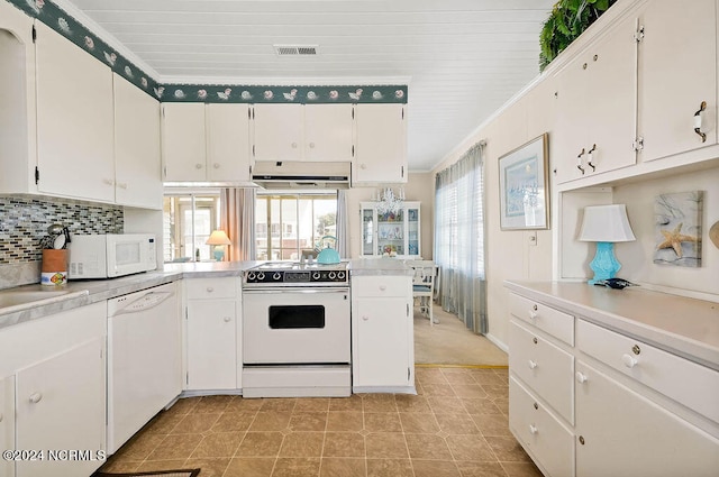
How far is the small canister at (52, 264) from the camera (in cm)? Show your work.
Edges: (54, 248), (54, 285)
Actual span ~ 21.4 cm
Apparent span = 285 - 248 = 37 px
Focal length ~ 310 px
Distance = focal length * actual span / apparent span = 310 * 21.4 / 37 = 179.3 cm
